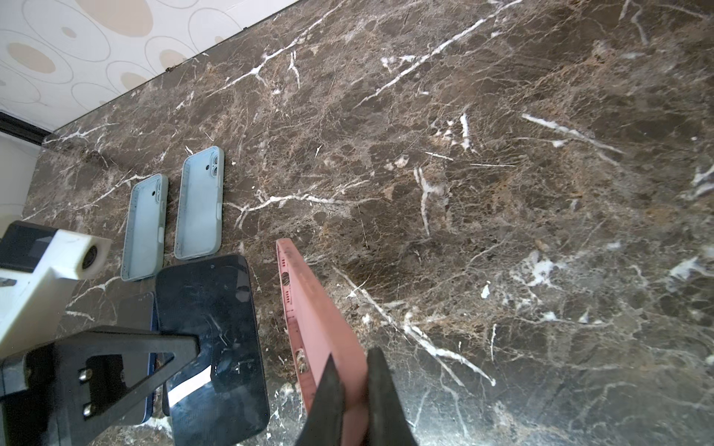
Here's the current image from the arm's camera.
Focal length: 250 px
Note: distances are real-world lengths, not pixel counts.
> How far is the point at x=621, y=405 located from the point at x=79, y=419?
Approx. 14.5 in.
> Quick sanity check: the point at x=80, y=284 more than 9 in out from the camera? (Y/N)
Y.
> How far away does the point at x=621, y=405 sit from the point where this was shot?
Approx. 7.0 in.
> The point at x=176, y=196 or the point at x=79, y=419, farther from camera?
The point at x=176, y=196.
